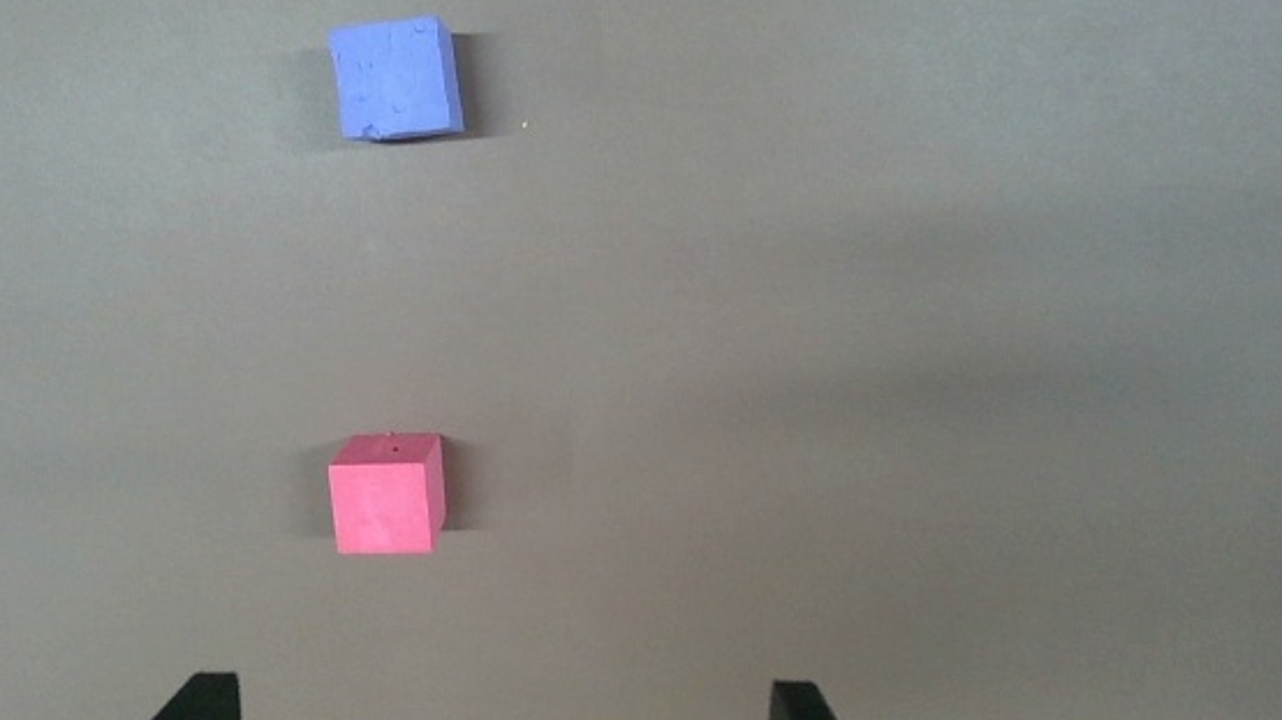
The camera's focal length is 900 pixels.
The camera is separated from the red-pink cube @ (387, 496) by 21.6 inches.
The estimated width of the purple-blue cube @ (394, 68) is 2.5 inches.
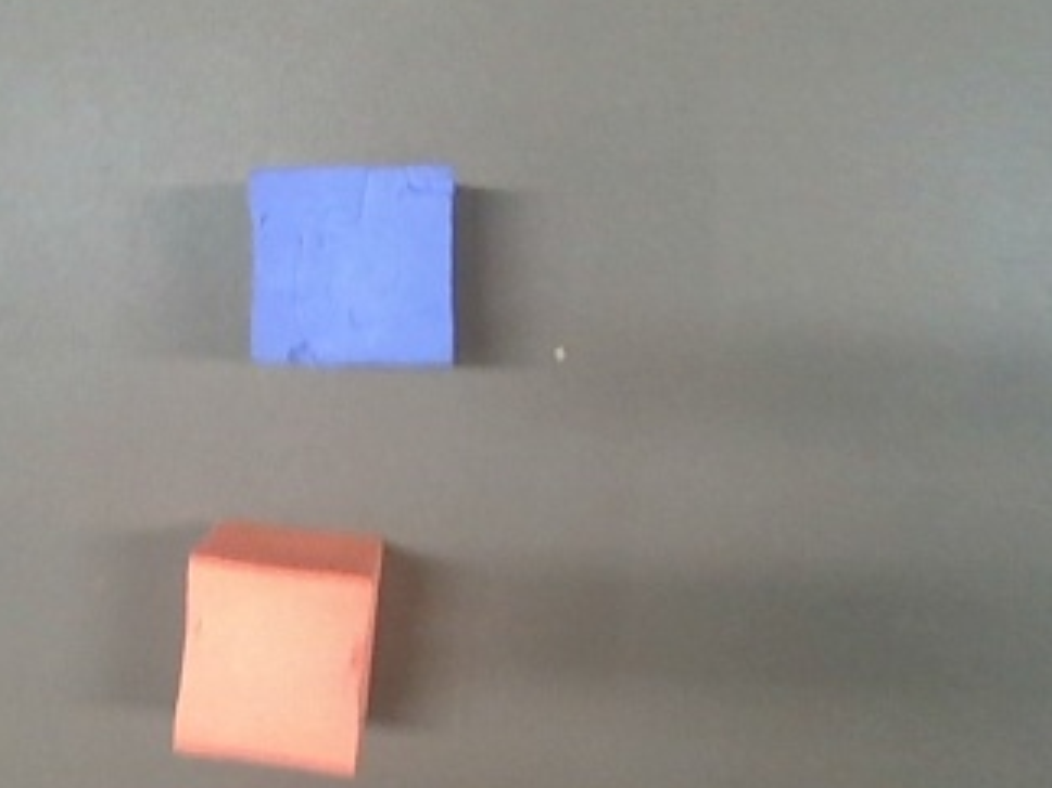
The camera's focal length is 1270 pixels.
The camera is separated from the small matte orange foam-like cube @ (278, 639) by 15.5 inches.
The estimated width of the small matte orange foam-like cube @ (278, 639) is 2.2 inches.
